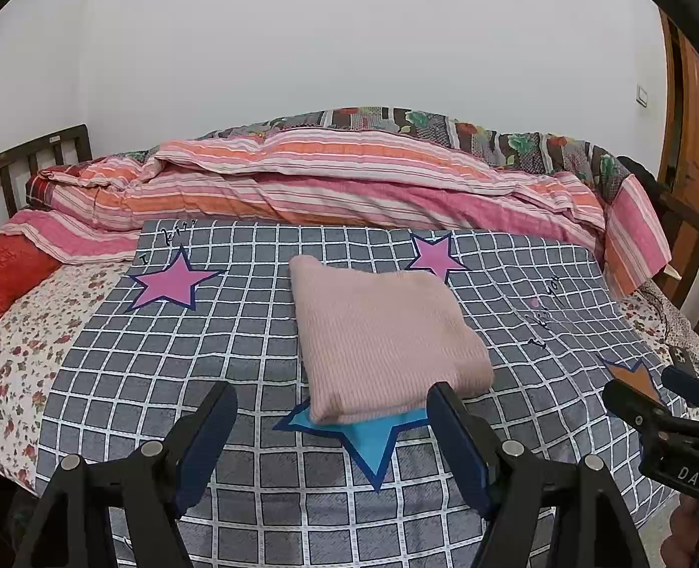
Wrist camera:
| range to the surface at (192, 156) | 0.542 metres. |
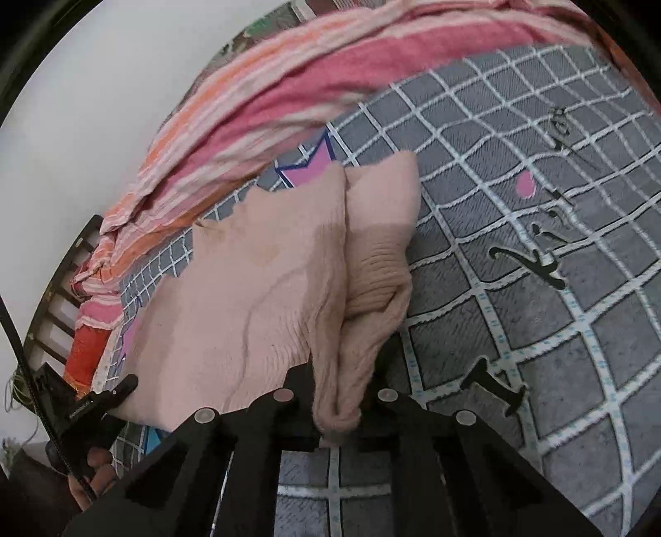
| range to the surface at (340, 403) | 0.077 metres. |
